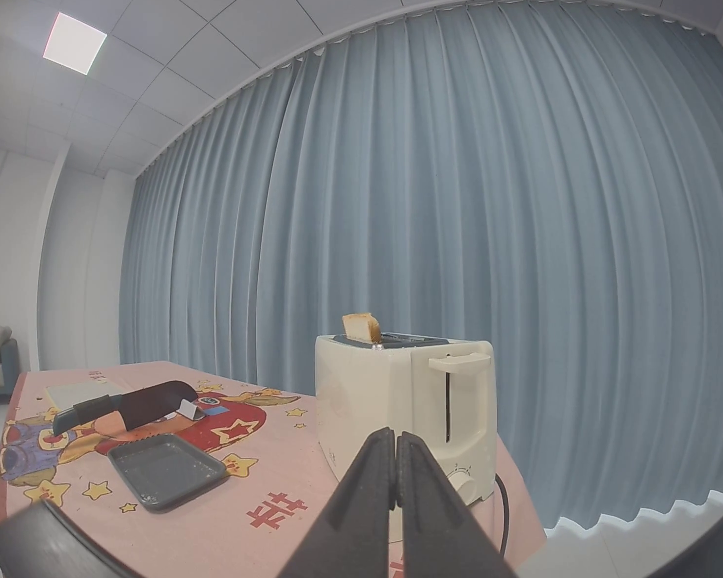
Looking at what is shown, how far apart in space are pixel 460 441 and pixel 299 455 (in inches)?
8.83

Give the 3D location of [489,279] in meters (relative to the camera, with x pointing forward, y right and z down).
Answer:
(0.880, 0.475, -0.038)

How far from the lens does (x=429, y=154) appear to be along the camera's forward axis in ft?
3.448

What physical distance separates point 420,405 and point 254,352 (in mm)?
1315

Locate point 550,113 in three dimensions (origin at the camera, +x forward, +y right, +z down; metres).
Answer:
(0.785, 0.781, -0.781)

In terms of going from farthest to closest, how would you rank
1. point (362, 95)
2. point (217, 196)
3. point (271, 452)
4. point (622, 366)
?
point (217, 196) > point (362, 95) > point (622, 366) > point (271, 452)

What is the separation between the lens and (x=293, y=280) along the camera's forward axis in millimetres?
1234

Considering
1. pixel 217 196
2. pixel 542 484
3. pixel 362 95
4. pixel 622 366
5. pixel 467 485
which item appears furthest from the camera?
pixel 217 196

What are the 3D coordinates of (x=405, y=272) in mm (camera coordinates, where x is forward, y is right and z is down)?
(987, 170, -67)

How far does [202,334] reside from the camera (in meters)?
1.608

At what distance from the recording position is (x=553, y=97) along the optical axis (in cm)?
78.3

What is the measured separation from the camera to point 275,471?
0.255m

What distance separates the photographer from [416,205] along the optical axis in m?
1.004

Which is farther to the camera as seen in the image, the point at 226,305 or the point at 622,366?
the point at 226,305

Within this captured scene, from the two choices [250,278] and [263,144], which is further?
[263,144]

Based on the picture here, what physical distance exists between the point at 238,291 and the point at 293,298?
16.75 inches

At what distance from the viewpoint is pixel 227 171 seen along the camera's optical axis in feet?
5.469

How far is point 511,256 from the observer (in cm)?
83.2

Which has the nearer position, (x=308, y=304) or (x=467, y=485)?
(x=467, y=485)

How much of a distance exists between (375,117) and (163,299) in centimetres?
216.5

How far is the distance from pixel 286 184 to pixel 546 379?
153.9cm

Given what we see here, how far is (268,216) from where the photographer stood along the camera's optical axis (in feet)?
4.380

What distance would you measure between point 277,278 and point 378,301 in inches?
22.96
